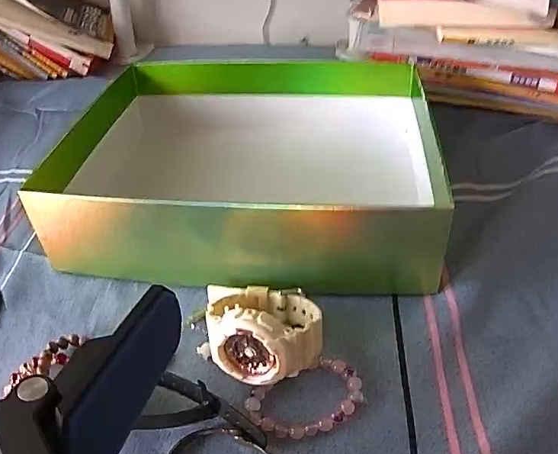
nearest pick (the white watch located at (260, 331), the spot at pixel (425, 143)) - The white watch located at (260, 331).
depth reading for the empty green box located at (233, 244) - 0.277 meters.
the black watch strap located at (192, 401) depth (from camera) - 0.250 meters.
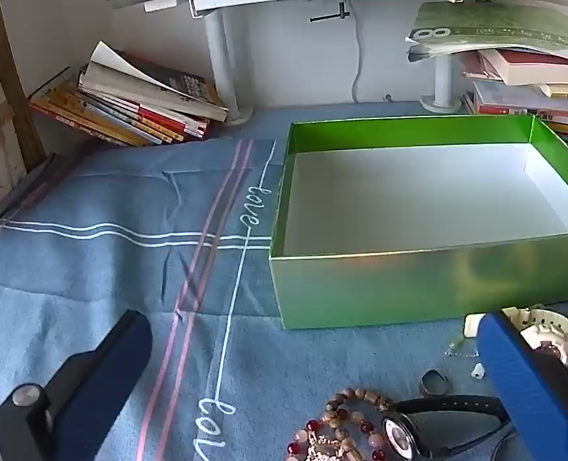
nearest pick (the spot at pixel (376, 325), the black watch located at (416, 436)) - The black watch located at (416, 436).
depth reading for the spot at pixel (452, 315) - 0.271 meters.
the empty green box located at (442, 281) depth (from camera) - 0.248 meters.
